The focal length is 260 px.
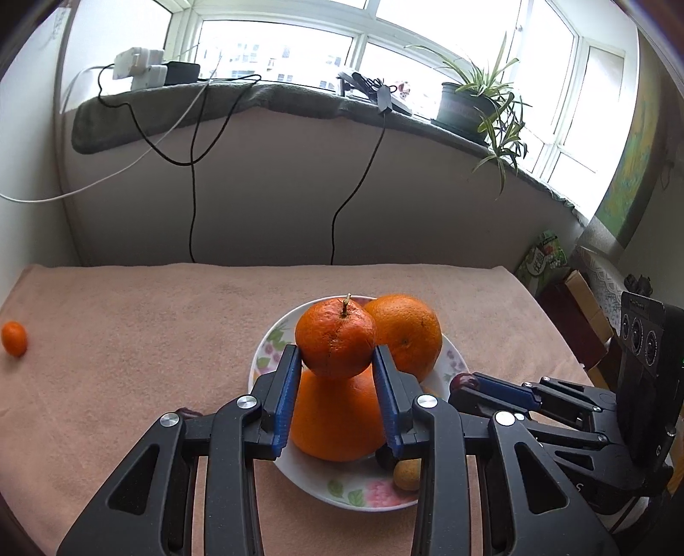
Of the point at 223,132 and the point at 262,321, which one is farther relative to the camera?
the point at 223,132

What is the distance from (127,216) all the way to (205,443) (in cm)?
41.1

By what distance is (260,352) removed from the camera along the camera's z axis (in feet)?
0.572

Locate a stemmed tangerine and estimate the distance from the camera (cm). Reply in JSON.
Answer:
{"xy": [337, 339], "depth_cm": 11.1}

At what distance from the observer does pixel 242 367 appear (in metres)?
0.193

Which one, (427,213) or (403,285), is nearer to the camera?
(403,285)

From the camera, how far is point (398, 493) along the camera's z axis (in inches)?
4.75

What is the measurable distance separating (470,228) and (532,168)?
5.299 ft

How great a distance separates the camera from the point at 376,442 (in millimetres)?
133

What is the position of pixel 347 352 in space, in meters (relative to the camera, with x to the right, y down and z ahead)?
(0.005, 0.029, 0.111)

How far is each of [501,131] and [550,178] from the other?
180.8cm

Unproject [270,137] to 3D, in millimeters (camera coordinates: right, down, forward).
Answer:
(-91, -200, 311)

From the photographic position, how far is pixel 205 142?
285mm

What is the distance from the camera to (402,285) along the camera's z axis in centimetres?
32.2

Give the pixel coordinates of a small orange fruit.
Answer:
[14, 339]

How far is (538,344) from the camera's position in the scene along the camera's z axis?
29.9cm

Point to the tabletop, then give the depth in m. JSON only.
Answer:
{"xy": [150, 325], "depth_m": 0.192}

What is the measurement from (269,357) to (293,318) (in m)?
0.040

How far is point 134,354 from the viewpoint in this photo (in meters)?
0.167

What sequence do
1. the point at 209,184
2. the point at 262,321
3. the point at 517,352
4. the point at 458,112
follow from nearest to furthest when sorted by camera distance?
the point at 262,321 < the point at 517,352 < the point at 209,184 < the point at 458,112
